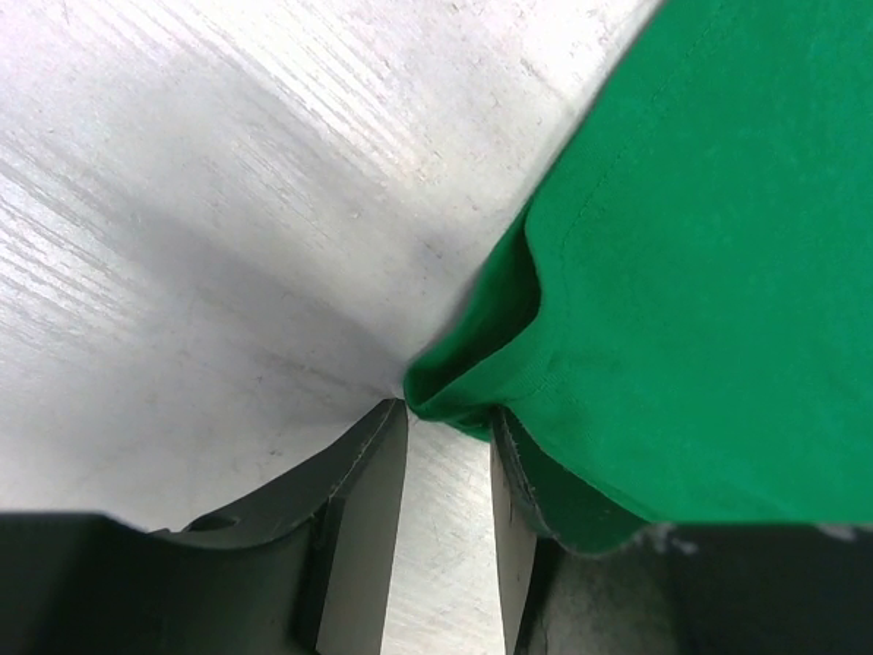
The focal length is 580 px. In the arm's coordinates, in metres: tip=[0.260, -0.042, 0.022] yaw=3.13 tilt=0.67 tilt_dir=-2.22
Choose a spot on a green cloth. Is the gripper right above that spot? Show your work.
Green cloth: at (699, 316)
Going straight down, the gripper lands at: (440, 412)
Error right in the image ≈ 0.092 m
Error up in the image ≈ 0.014 m
Image right, in the arm's axes = (cos(yaw), sin(yaw)) = (cos(3.13), sin(3.13)) = (-1.000, 0.012)
Image up, in the arm's axes = (-sin(yaw), cos(yaw)) = (-0.012, -1.000)
Move = error right × image right + error up × image up = 0.092 × (-1.000, 0.012) + 0.014 × (-0.012, -1.000) = (-0.092, -0.013) m
Goal = tip + move = (0.260, -0.042) + (-0.092, -0.013) = (0.168, -0.055) m
Length of the move = √((-0.092)² + (-0.013)²) = 0.093 m
Lined up (within 0.02 m)? 0.093 ≥ 0.02, so no
